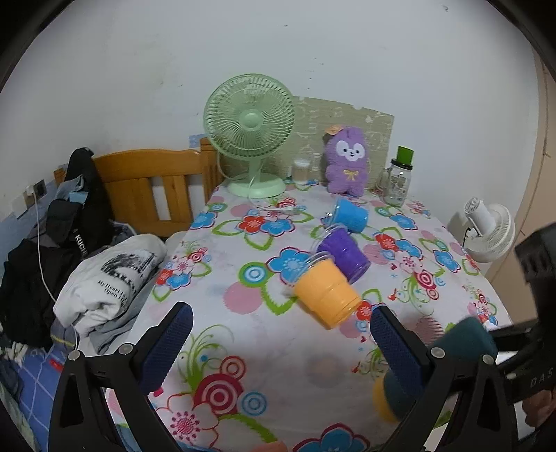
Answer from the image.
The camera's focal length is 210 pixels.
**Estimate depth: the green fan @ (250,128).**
I'd say 42.2 centimeters.

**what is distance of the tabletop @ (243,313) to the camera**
Roughly 27.5 centimeters.

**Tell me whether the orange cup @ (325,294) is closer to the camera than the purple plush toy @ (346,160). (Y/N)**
Y

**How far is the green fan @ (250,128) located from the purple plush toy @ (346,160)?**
About 30.4 centimeters.

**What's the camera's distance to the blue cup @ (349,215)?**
It's roughly 42.2 centimeters from the lens.

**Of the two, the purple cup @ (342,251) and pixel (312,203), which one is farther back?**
Farther: pixel (312,203)

